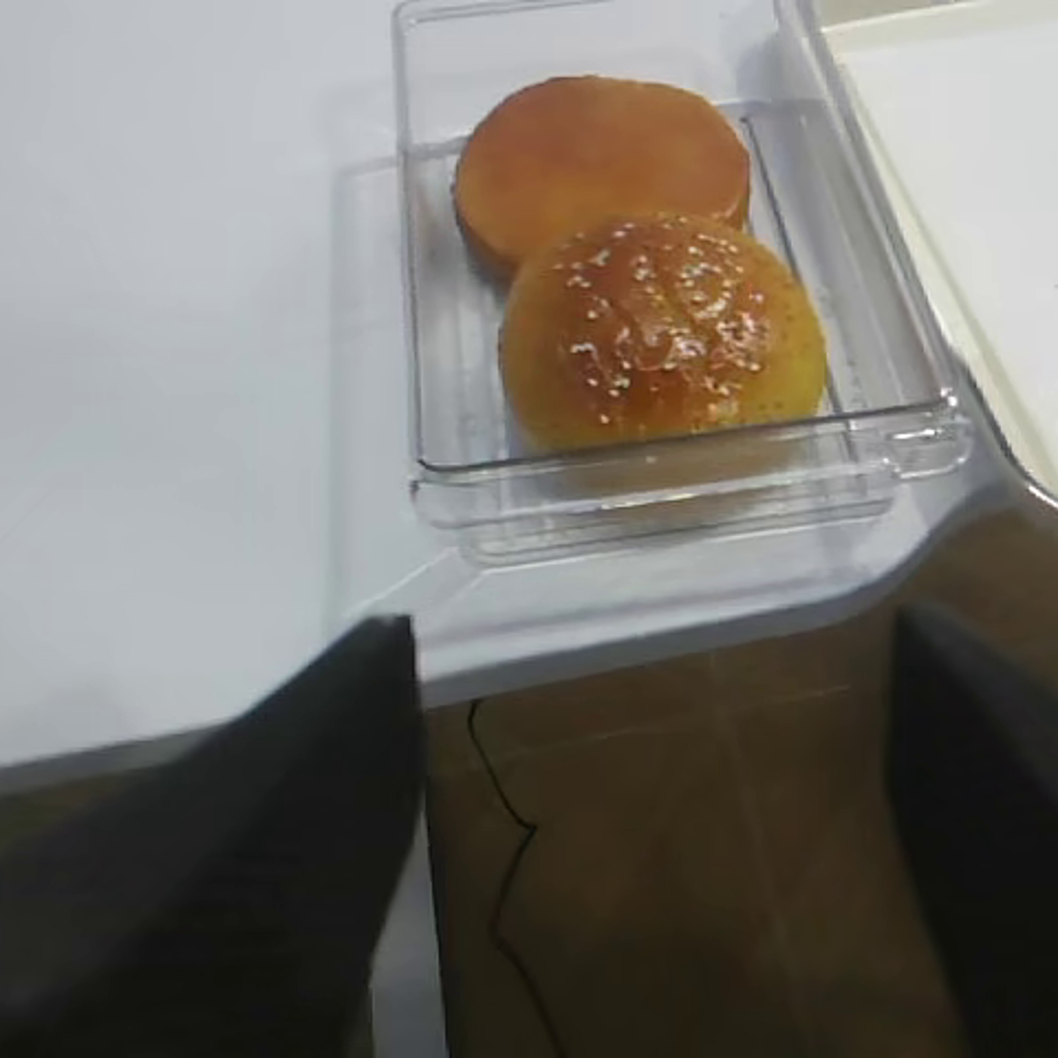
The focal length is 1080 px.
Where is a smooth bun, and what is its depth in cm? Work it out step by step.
Location: (600, 168)
Edges: (454, 196), (735, 131)
Apparent size = sqrt((735 - 454)^2 + (196 - 131)^2) = 288 px
Actual size: about 9.4 cm
Distance from the camera = focal length * actual size / apparent size = 1080 * 9.4 / 288 = 35.2 cm
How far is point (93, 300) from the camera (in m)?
0.354
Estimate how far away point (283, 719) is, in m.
0.091
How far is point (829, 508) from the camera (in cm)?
28.7
